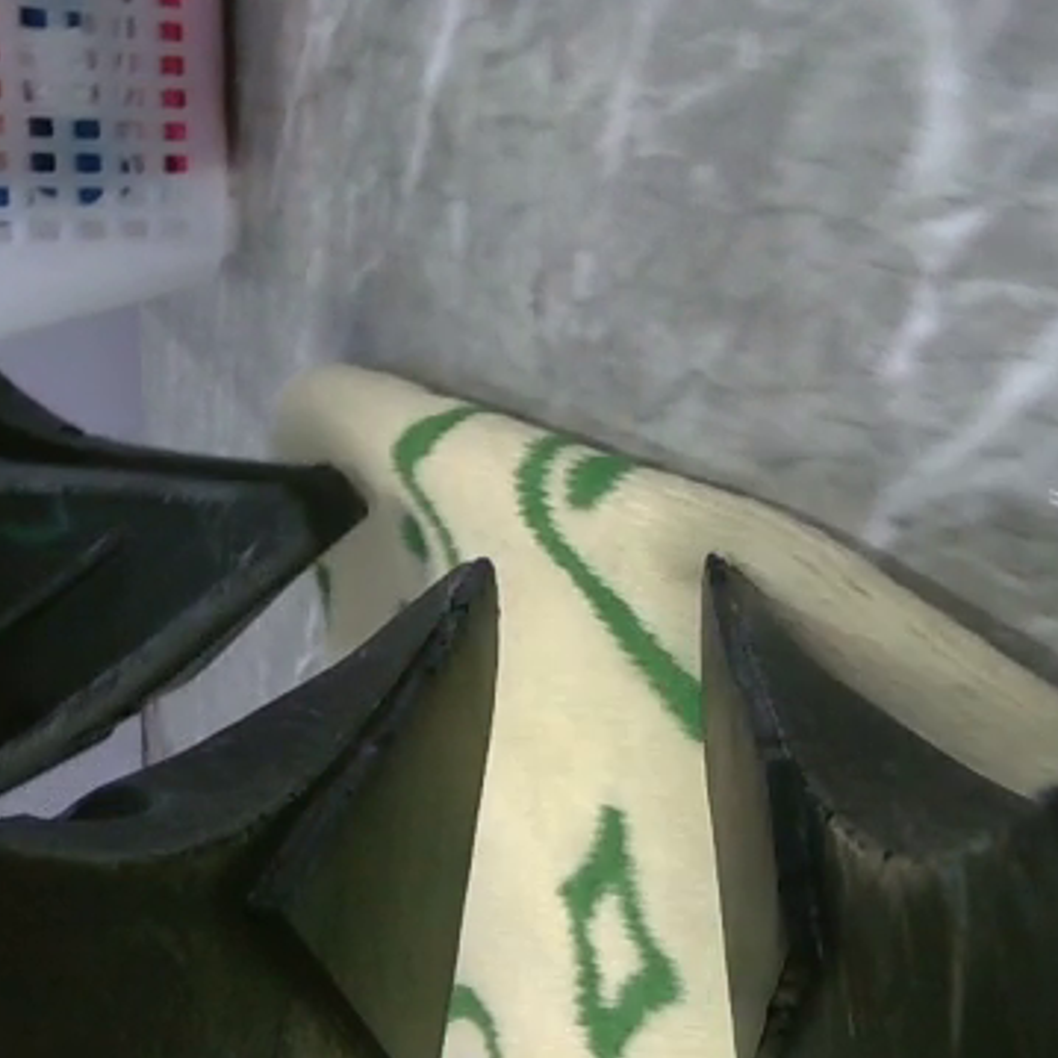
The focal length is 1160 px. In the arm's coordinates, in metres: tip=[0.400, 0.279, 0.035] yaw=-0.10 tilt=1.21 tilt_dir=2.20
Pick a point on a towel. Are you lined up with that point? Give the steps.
Towel: pixel (590, 1009)
Where the gripper would land if lowered vertically: (688, 583)
Error right in the image ~ -0.029 m
Error up in the image ~ -0.077 m
Image right, in the arm's axes = (cos(yaw), sin(yaw)) = (cos(-0.10), sin(-0.10)) = (0.995, -0.100)
Image up, in the arm's axes = (-sin(yaw), cos(yaw)) = (0.100, 0.995)
Move = error right * image right + error up * image up = -0.029 * (0.995, -0.100) + (-0.077) * (0.100, 0.995) = (-0.037, -0.074) m
Target = tip + move = (0.400, 0.279) + (-0.037, -0.074) = (0.363, 0.205) m
Distance to move = sqrt((-0.037)**2 + (-0.074)**2) = 0.083 m
Lined up (within 0.02 m)? 0.083 >= 0.02, so no
